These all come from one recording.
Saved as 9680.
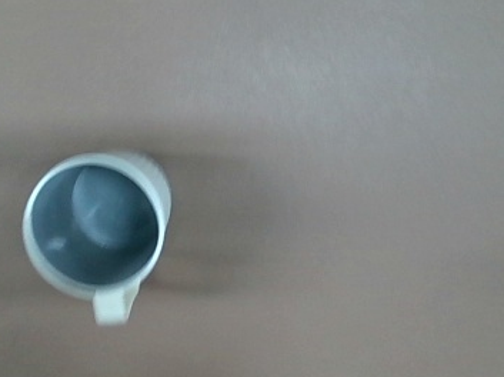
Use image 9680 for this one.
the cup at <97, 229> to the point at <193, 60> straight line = 14.4 cm
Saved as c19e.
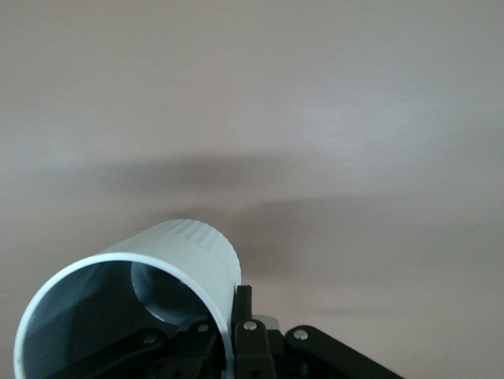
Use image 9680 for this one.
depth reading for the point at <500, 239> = 43.0 cm
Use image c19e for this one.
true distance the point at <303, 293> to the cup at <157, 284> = 13.3 cm
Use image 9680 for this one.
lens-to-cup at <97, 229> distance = 41.3 cm
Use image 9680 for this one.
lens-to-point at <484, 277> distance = 43.4 cm
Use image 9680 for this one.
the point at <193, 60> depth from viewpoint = 40.0 cm
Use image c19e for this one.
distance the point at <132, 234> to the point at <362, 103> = 23.3 cm
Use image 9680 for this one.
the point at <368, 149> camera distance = 41.5 cm
